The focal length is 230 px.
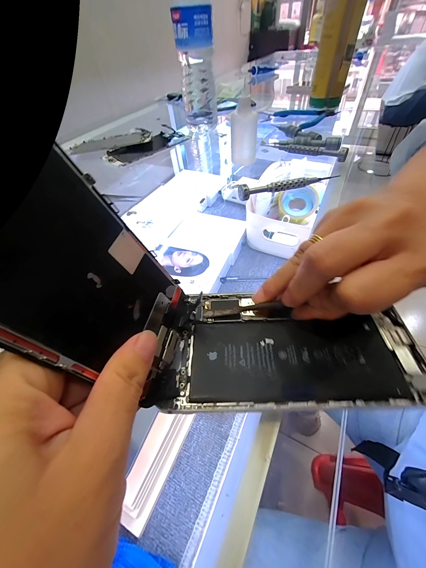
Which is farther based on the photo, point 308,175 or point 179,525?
point 308,175

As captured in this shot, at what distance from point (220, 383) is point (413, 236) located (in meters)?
0.12

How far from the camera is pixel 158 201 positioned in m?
0.70

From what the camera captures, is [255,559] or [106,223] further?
[255,559]

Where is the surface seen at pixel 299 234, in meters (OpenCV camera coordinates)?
(0.187, -0.109, 0.474)

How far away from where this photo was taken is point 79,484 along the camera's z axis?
0.218 ft

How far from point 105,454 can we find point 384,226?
0.463ft

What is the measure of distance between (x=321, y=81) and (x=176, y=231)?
443 millimetres

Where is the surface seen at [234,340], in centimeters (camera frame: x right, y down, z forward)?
(1.4, 3.6, 15.0)

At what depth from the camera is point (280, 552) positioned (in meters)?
0.37

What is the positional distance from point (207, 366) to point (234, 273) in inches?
16.55

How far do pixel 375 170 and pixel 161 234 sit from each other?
2.37 m

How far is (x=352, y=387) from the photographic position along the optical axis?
4.99 inches

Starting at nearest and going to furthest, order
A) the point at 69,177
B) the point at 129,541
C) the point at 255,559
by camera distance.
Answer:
1. the point at 69,177
2. the point at 129,541
3. the point at 255,559

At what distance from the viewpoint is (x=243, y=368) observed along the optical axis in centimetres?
13.8

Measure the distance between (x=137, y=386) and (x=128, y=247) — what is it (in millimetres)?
69

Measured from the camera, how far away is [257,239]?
0.55 m

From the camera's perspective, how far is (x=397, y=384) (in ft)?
0.41

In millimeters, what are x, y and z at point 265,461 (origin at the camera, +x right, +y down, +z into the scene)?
(27, 89, 121)

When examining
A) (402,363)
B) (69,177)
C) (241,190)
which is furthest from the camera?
(241,190)

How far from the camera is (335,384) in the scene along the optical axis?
12.9 cm

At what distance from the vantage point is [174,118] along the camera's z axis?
682 mm

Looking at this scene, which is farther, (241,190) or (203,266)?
(203,266)
